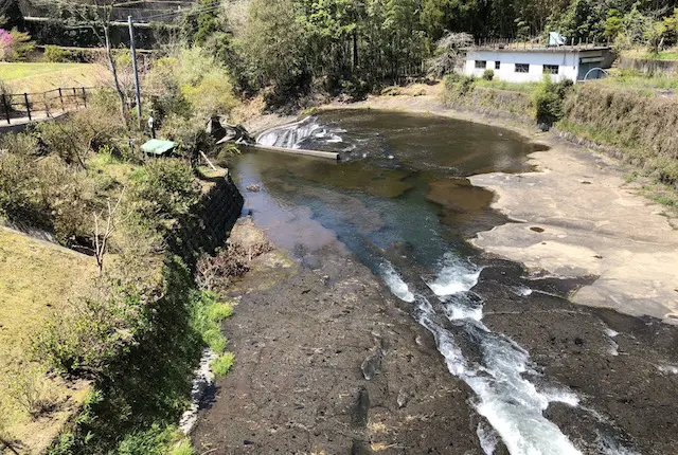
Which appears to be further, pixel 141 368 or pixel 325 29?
pixel 325 29

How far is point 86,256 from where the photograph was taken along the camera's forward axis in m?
13.6

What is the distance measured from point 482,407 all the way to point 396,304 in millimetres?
4605

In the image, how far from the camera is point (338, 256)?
59.8 ft

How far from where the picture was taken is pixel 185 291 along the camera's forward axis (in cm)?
1487

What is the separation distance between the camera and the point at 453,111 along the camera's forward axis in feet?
151

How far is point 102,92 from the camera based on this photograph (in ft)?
90.8

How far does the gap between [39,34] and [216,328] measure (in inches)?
2262

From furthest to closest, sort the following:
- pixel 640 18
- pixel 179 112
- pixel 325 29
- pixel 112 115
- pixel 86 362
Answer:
pixel 325 29, pixel 640 18, pixel 179 112, pixel 112 115, pixel 86 362

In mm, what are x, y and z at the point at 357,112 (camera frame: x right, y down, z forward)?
(1886, -11695, 49219)

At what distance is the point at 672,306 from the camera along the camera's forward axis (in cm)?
1423

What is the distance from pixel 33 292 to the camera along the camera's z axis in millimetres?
11414

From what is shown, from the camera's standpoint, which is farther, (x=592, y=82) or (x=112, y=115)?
(x=592, y=82)

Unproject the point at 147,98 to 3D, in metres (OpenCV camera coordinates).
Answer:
(-12.27, -8.26, 31.03)

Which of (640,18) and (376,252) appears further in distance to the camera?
(640,18)

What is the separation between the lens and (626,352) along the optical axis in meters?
12.5

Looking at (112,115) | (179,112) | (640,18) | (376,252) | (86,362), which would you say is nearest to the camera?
(86,362)

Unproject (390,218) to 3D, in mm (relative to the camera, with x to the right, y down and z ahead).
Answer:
(2337, -410, 22000)

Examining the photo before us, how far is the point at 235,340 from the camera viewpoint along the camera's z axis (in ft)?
44.0

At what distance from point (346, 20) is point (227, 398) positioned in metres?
49.5

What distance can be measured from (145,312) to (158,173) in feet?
26.4

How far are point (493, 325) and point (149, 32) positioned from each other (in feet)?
211

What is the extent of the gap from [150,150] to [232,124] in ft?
76.3
